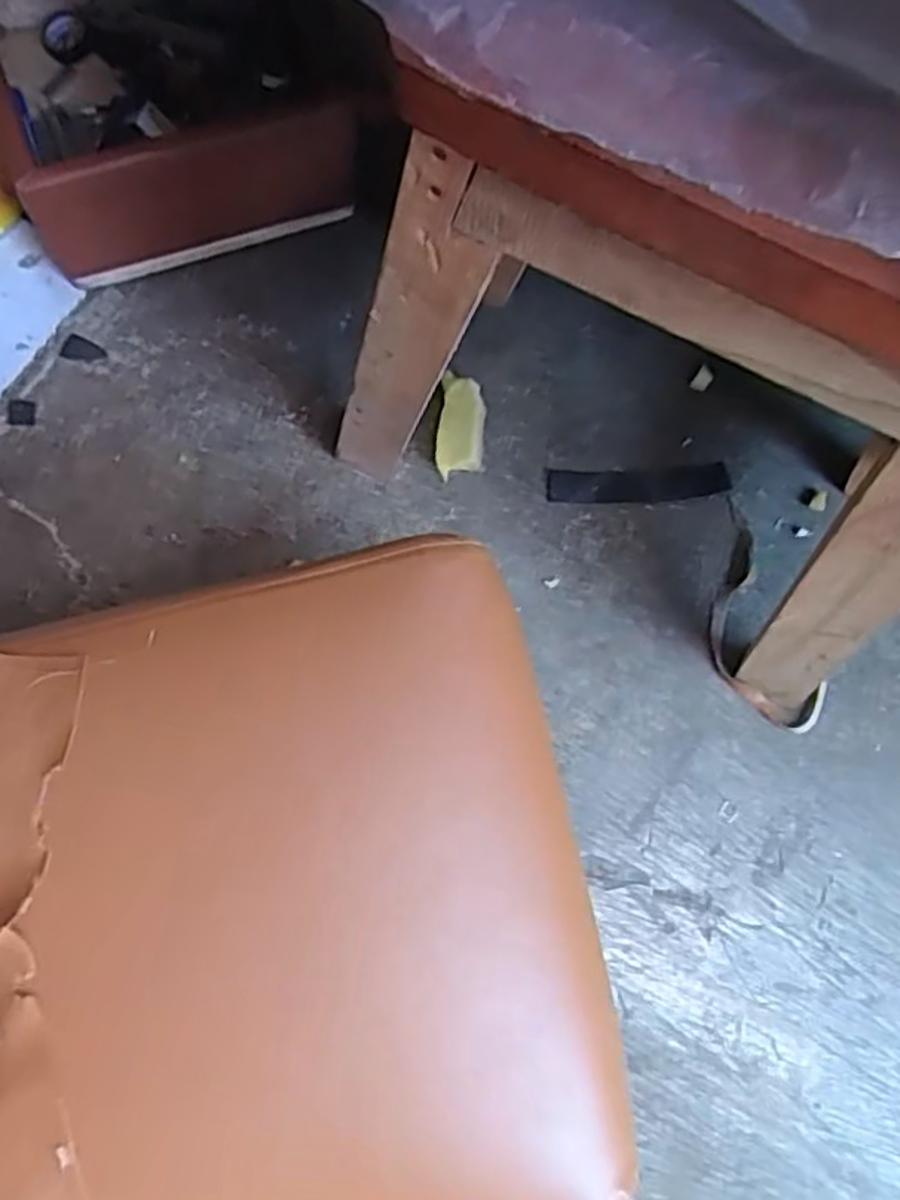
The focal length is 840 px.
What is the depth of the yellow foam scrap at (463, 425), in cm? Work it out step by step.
Opposite edges: (454, 374), (445, 480)
Real span ~ 9.8 cm
Span in the image = sqrt((454 - 445)**2 + (480 - 374)**2) = 106 px
Distance = focal length * real span / span in the image = 840 * 9.8 / 106 = 77.7 cm
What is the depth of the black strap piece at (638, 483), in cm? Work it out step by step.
Opposite edges: (545, 489), (732, 481)
Real span ~ 17.1 cm
Span in the image = sqrt((732 - 545)**2 + (489 - 481)**2) = 187 px
Distance = focal length * real span / span in the image = 840 * 17.1 / 187 = 76.8 cm
